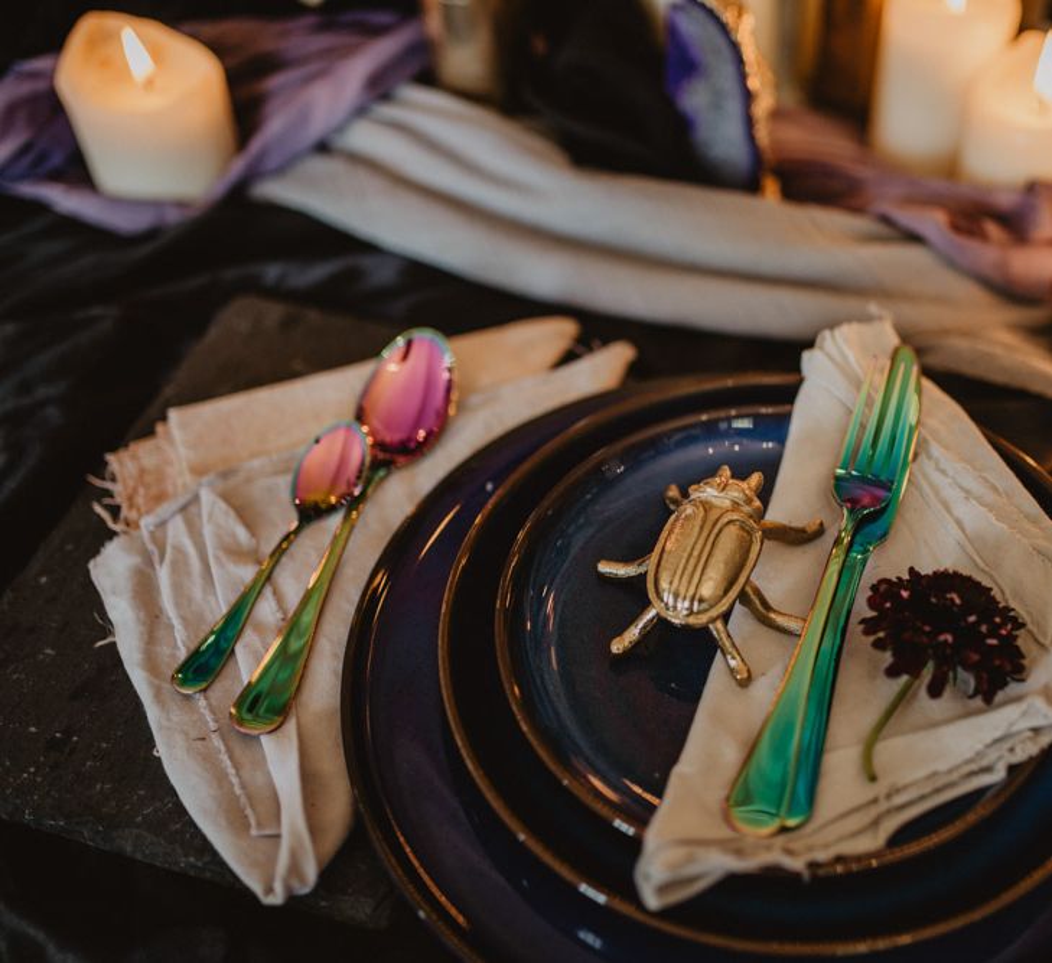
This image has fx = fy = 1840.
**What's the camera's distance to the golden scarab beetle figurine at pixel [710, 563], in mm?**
627 mm

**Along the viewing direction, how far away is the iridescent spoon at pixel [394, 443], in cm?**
75.3 cm

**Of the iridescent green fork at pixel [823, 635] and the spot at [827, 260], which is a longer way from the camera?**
The spot at [827, 260]

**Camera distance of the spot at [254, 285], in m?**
0.921 m

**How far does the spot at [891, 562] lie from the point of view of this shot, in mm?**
651 mm

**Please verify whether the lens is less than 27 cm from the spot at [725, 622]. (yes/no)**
No

